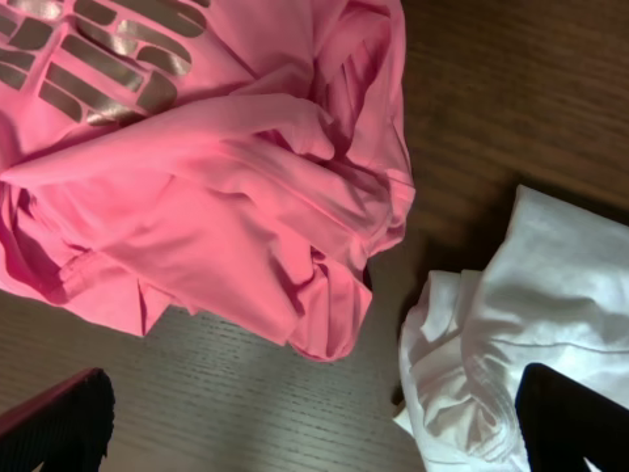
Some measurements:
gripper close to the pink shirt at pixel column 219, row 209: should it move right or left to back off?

right

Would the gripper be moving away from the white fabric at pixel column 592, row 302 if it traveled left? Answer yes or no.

yes

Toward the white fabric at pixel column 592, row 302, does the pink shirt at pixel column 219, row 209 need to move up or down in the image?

down

